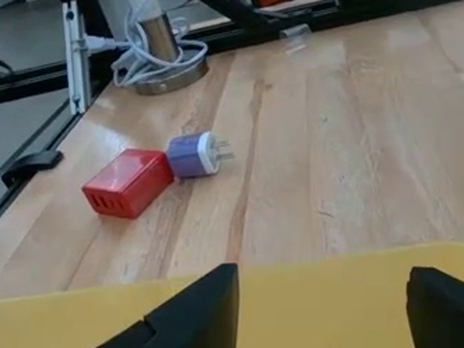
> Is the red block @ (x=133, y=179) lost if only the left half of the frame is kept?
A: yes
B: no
B
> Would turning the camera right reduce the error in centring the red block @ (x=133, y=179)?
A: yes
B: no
B
